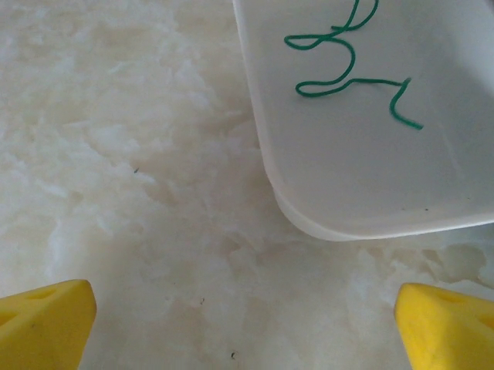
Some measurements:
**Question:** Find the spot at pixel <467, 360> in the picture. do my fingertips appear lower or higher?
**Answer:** Higher.

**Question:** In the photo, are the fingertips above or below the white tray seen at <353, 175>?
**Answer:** Below.

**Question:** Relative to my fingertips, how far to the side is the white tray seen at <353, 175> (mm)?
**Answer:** 80 mm right.

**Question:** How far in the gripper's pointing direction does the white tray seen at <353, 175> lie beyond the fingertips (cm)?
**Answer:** 13 cm.

